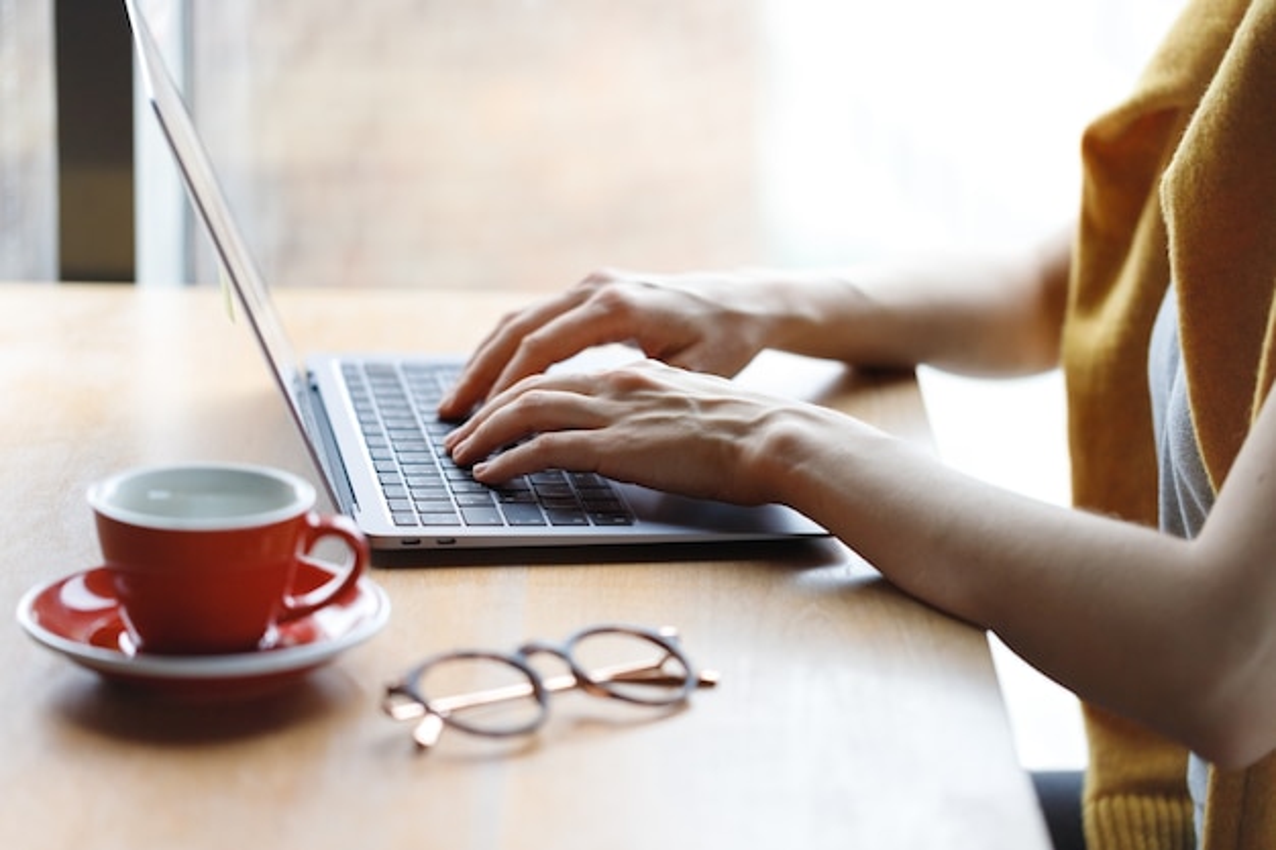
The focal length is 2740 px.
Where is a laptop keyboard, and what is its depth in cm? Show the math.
Pixel: (451, 484)
Endpoints: (343, 376), (630, 524)
Size in pixels = sqrt((630 - 343)^2 + (524 - 376)^2) = 323 px
Actual size: about 16.2 cm
Depth = focal length * actual size / size in pixels = 2740 * 16.2 / 323 = 137.4 cm
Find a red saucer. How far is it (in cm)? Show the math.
Pixel: (198, 675)
Endpoints: (23, 626), (378, 630)
Size in pixels = sqrt((378 - 23)^2 + (630 - 626)^2) = 355 px
Actual size: about 14.5 cm
Depth = focal length * actual size / size in pixels = 2740 * 14.5 / 355 = 111.9 cm
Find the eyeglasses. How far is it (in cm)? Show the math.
Pixel: (528, 692)
Endpoints: (382, 708), (712, 671)
Size in pixels = sqrt((712 - 382)^2 + (708 - 671)^2) = 332 px
Actual size: about 13.7 cm
Depth = focal length * actual size / size in pixels = 2740 * 13.7 / 332 = 113.1 cm
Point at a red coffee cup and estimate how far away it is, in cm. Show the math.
Pixel: (215, 553)
Endpoints: (100, 545), (367, 561)
Size in pixels = sqrt((367 - 100)^2 + (561 - 545)^2) = 267 px
Actual size: about 10.7 cm
Depth = focal length * actual size / size in pixels = 2740 * 10.7 / 267 = 109.8 cm
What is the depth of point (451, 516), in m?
1.303
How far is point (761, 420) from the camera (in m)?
1.343
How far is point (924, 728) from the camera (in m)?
1.111
